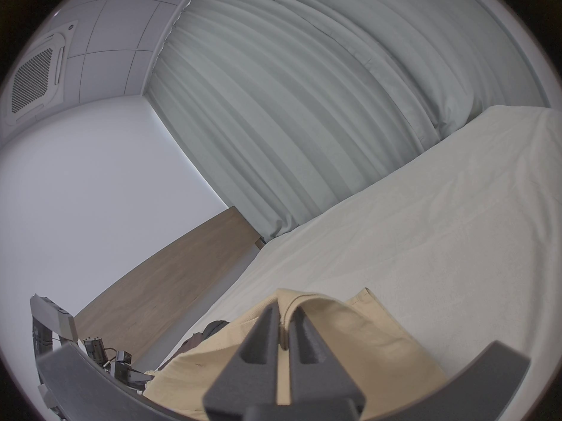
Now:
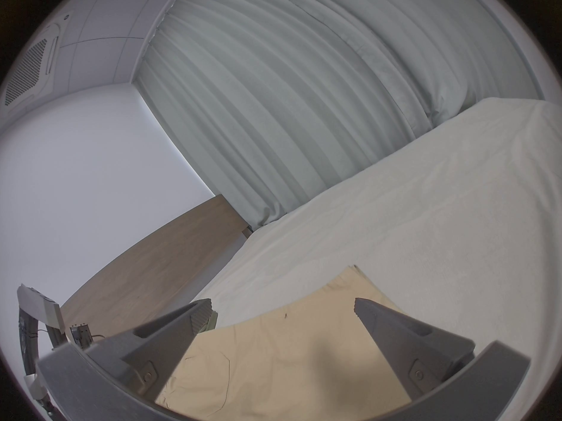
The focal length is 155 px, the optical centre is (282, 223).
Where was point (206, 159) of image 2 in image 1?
[219, 173]
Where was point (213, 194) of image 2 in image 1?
[226, 206]
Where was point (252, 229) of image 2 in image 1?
[265, 241]
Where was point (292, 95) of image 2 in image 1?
[302, 111]
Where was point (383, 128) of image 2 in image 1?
[393, 142]
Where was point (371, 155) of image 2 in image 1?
[380, 168]
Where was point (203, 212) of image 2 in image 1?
[217, 224]
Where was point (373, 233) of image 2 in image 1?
[383, 255]
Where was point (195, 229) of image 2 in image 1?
[210, 240]
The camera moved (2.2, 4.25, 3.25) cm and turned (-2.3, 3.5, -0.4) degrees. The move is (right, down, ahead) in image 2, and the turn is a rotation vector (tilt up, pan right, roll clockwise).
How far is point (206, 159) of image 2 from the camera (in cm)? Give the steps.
Match in image 1: (219, 173)
Lens distortion: too large to triangulate
Depth ≈ 116.8 cm
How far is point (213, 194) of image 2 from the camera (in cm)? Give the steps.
Match in image 1: (226, 206)
Lens distortion: small
With the camera's turn undone = (226, 206) rotated by (2.3, -3.5, 0.4) degrees = (215, 199)
Shift in y = 199 - 194 = 5 px, too small to triangulate
Depth ≈ 135.3 cm
